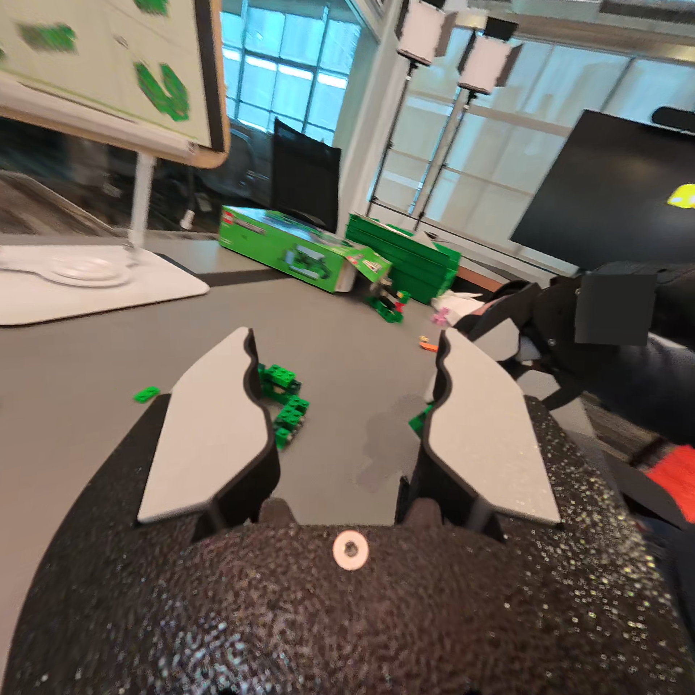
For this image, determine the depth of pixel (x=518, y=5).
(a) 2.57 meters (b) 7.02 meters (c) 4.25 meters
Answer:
(a) 2.57 meters
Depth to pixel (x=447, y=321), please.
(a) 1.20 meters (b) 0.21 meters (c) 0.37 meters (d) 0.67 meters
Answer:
(d) 0.67 meters
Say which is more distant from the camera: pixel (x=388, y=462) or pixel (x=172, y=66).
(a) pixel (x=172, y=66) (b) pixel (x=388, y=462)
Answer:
(a) pixel (x=172, y=66)
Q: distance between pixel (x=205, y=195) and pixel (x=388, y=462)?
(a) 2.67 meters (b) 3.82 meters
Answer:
(b) 3.82 meters
